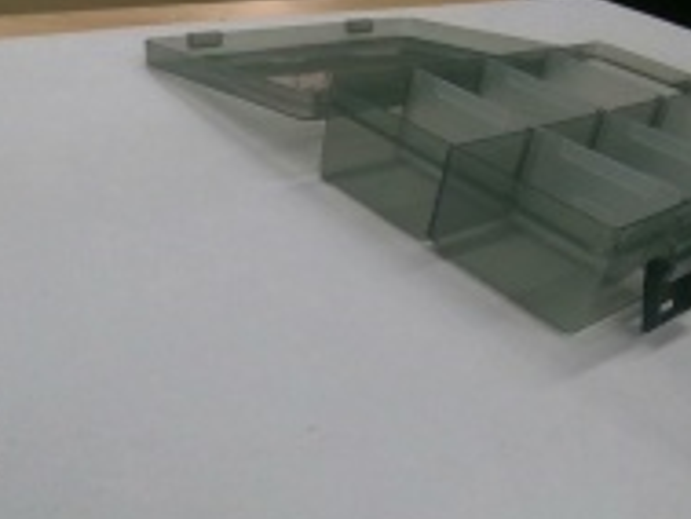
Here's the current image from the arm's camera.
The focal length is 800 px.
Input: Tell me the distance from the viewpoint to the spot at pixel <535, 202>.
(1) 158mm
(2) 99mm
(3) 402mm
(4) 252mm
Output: (4) 252mm
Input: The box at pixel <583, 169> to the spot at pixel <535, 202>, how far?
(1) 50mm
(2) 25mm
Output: (1) 50mm
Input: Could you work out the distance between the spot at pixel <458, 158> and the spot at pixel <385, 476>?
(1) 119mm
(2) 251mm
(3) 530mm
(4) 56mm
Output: (1) 119mm
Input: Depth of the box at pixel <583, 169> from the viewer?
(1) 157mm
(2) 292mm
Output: (2) 292mm
